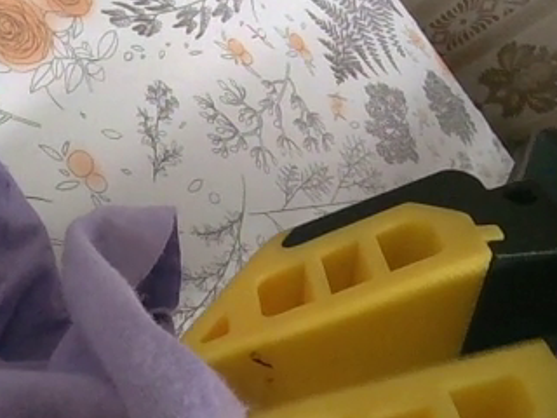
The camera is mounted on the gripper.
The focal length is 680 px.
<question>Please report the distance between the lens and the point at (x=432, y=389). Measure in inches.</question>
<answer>3.9 inches</answer>
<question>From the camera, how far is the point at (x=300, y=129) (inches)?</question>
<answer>15.1 inches</answer>
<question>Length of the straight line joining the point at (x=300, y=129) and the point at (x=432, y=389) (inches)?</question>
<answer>11.5 inches</answer>
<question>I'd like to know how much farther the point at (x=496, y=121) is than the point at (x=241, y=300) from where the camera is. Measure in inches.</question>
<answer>19.8 inches</answer>
